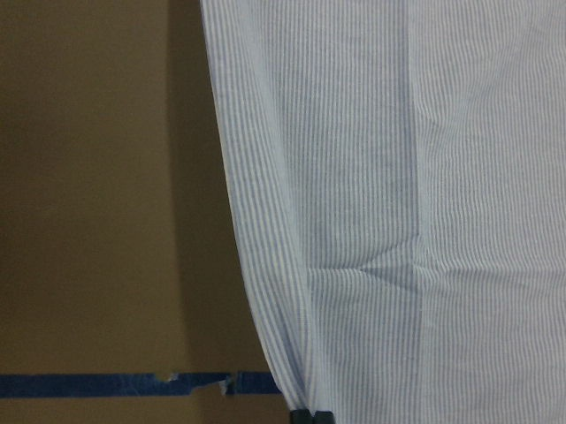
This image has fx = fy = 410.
Q: What's the camera's distance to pixel (504,51)? (Unit: metres)
A: 0.251 metres
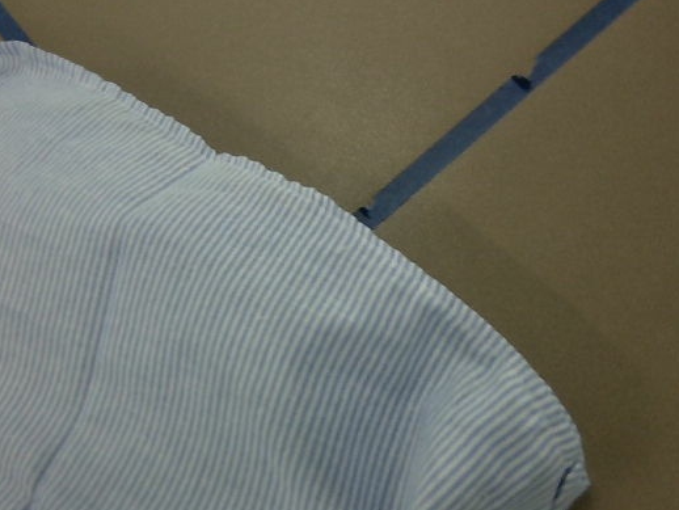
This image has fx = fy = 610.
Q: What's the camera's distance to pixel (168,455)? (Unit: metres)
A: 0.190 metres
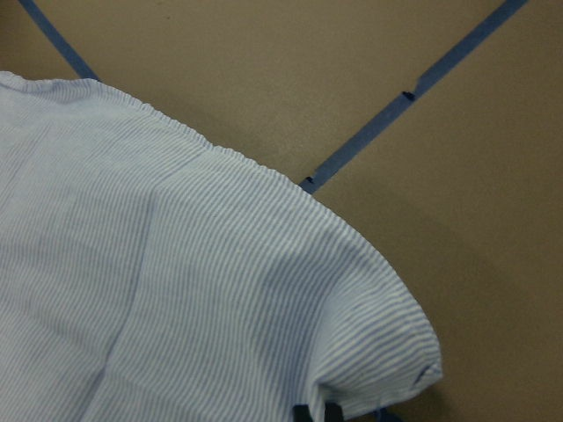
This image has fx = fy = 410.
Q: What's the camera's distance to pixel (222,214)? (Unit: metres)
A: 0.182 metres
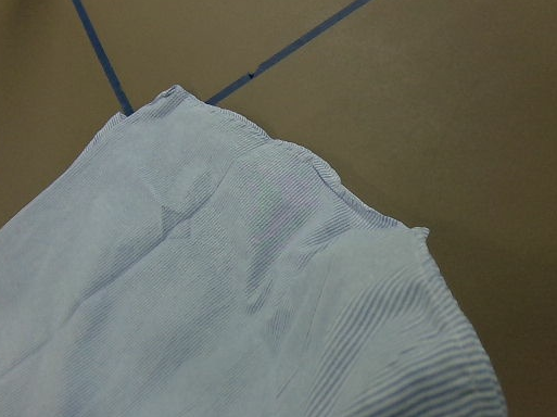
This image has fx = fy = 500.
Q: What's the camera's distance to pixel (457,153)? (Unit: metres)
A: 0.397 metres
